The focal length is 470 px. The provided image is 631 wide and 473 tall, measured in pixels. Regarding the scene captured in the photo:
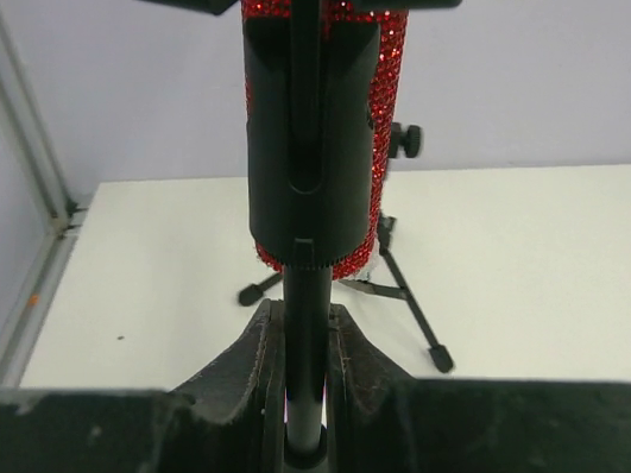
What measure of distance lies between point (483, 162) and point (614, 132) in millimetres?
163

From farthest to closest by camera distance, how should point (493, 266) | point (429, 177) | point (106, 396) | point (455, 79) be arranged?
point (429, 177)
point (455, 79)
point (493, 266)
point (106, 396)

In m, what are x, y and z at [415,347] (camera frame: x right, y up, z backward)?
(0.080, -0.089, -0.369)

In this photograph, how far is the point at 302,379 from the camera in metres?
0.116

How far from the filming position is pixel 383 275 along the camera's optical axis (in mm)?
431

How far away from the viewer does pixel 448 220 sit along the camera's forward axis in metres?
0.497

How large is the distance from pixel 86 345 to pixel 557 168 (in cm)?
55.8

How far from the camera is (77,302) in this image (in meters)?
0.396

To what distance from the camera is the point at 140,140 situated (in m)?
0.506

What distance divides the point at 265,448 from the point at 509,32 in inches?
20.18

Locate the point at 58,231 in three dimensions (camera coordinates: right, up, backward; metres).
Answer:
(-0.287, 0.006, -0.520)

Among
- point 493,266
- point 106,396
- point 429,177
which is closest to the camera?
point 106,396

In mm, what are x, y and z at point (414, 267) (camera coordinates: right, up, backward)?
(93, -30, -439)

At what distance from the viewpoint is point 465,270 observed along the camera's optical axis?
43.9cm

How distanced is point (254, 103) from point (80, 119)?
47.3 centimetres

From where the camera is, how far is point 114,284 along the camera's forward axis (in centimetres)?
41.3

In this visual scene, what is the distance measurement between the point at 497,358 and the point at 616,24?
0.375 m

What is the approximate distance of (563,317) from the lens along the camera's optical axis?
396 millimetres

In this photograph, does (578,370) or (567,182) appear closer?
(578,370)

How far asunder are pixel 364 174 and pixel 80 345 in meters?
0.350

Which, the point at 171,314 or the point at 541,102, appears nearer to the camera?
the point at 171,314

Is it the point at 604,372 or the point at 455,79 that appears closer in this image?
the point at 604,372

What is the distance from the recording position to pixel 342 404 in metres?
0.076
